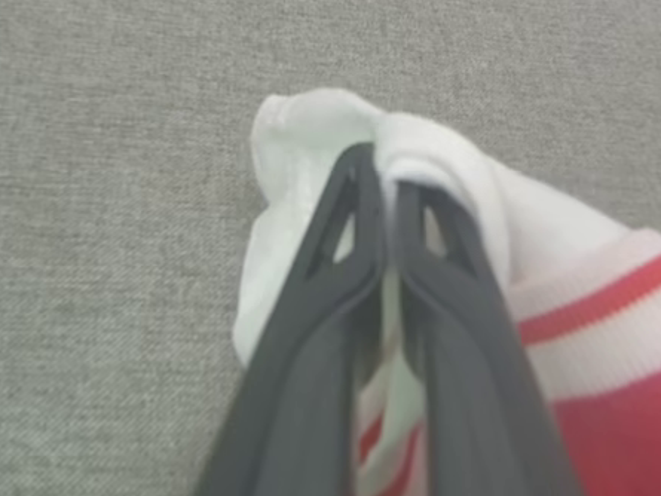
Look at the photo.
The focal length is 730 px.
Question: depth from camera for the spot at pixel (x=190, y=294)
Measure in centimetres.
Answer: roughly 16.6 centimetres

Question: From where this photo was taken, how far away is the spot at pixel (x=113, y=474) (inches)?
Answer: roughly 5.8 inches

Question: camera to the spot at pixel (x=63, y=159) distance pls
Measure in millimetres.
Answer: roughly 176 millimetres

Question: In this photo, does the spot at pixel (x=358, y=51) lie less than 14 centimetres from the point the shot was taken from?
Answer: nope

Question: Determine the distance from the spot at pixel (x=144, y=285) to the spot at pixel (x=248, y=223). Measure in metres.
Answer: roughly 0.027 metres

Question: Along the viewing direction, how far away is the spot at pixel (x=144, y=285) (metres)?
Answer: roughly 0.165 metres

